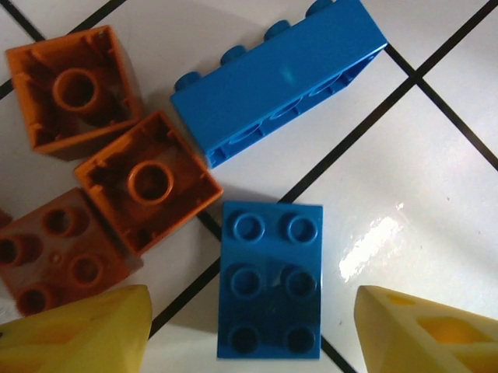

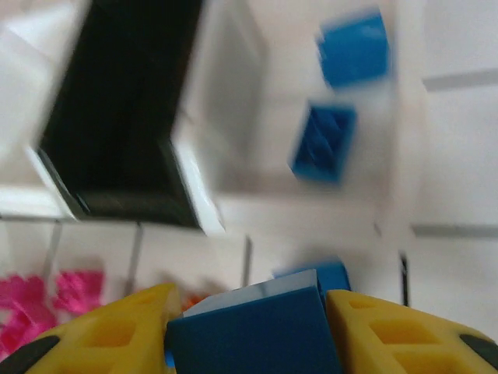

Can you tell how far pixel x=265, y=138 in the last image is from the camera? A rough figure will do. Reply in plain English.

It's roughly 237 millimeters from the lens.

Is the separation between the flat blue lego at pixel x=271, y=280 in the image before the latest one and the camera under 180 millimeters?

Yes.

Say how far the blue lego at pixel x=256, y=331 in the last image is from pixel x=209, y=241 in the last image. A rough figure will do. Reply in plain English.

It's about 170 millimeters.

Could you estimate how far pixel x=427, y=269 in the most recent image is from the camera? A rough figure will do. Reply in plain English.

Maybe 175 millimeters.

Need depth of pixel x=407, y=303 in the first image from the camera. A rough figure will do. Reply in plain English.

About 79 millimeters from the camera.

